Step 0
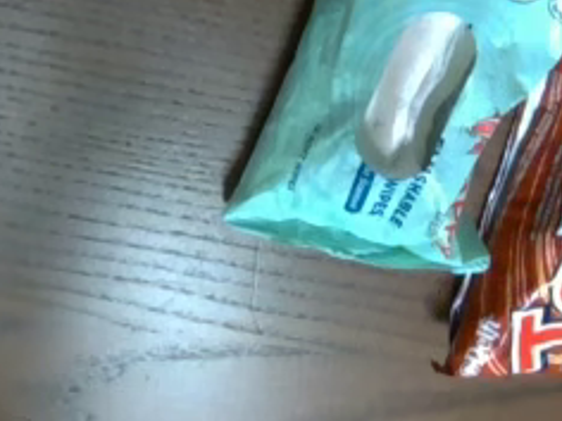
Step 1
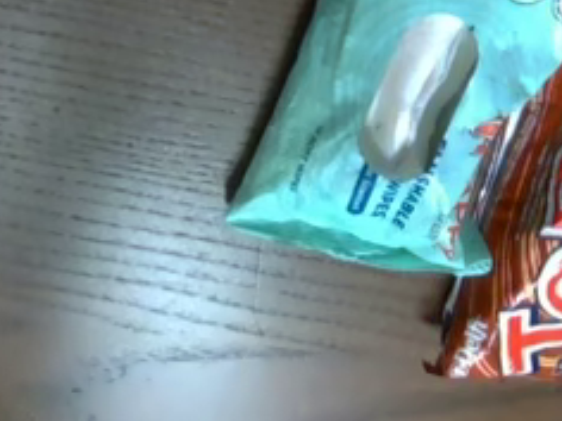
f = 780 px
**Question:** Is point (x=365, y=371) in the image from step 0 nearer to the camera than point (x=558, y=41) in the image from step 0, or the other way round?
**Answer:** Point (x=558, y=41) in the image from step 0.

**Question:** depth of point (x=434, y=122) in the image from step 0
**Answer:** ~19.8 centimeters.

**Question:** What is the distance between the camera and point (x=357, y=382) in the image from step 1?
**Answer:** ~29.6 centimeters.

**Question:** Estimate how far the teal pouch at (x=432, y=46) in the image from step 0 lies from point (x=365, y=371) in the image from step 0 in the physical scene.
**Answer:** ~14.4 centimeters.

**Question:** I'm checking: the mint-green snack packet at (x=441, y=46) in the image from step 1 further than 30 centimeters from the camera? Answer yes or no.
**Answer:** No.

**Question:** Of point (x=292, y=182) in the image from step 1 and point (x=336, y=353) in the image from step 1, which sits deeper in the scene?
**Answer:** Point (x=336, y=353) in the image from step 1.

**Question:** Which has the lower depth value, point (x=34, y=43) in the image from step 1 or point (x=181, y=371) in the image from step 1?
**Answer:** Point (x=34, y=43) in the image from step 1.

